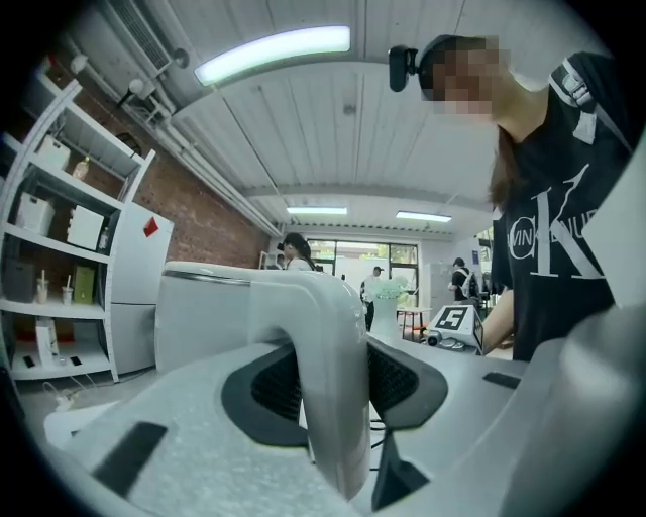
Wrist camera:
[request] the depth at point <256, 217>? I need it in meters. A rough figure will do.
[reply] 3.15 m from the camera.
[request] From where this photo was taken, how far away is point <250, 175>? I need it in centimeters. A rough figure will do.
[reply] Close to 233 cm.
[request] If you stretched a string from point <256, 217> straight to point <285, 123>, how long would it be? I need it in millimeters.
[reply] Straight line: 2140 mm.
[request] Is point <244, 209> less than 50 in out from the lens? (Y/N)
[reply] N
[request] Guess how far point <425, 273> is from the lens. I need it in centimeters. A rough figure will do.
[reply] I'd estimate 363 cm.
